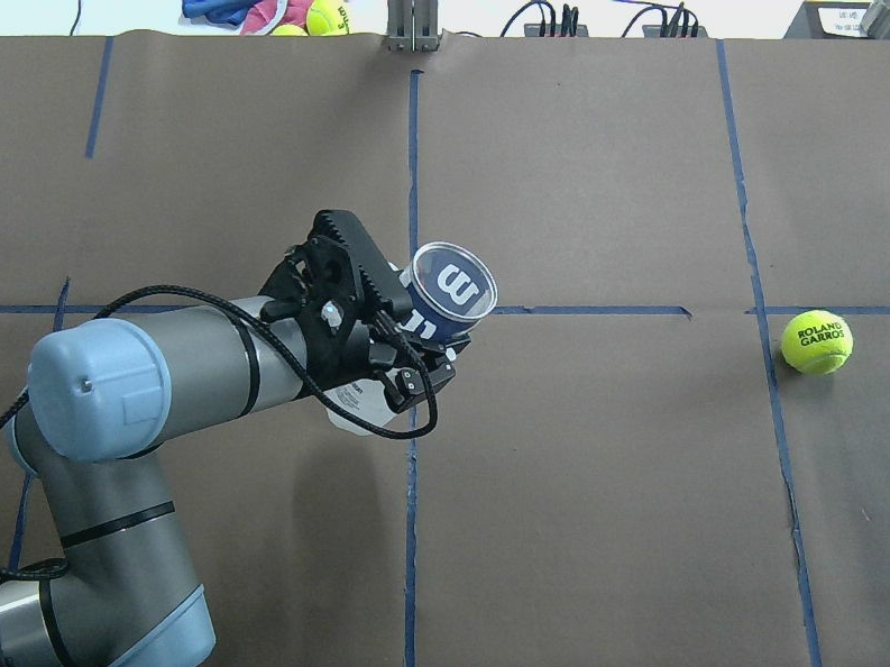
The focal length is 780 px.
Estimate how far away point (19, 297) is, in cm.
89.8
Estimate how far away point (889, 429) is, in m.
0.853
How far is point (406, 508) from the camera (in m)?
0.817
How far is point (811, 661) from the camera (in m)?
0.764
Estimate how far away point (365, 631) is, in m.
0.771
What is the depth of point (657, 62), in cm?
102.6
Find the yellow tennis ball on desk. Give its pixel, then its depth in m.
(322, 17), 1.116 m
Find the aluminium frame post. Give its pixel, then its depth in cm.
(413, 25), 99.2 cm
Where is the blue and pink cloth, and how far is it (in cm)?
(254, 15), 116.8 cm
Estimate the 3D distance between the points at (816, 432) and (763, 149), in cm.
36.9
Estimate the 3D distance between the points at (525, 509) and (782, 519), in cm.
26.8
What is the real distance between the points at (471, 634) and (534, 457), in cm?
19.5
